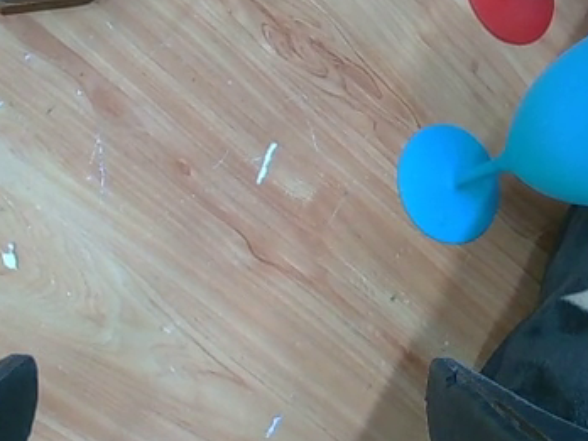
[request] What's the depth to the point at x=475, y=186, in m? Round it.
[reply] 0.42 m
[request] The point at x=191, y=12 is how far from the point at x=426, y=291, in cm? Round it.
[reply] 21 cm
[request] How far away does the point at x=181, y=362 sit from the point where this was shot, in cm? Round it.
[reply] 33 cm
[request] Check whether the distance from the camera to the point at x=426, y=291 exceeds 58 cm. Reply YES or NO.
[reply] NO
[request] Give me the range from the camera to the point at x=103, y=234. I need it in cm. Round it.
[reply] 32 cm
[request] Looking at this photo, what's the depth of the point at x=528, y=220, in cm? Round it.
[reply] 44 cm
